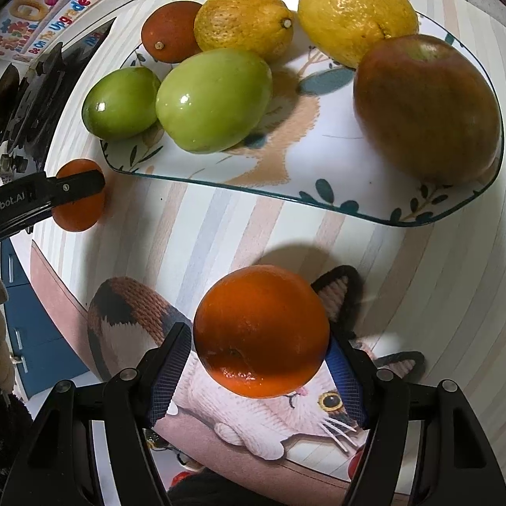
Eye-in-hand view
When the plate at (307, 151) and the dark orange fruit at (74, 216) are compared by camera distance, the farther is the dark orange fruit.
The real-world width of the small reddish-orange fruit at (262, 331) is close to 5.6 cm.
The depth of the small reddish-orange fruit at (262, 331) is 8.4 cm.
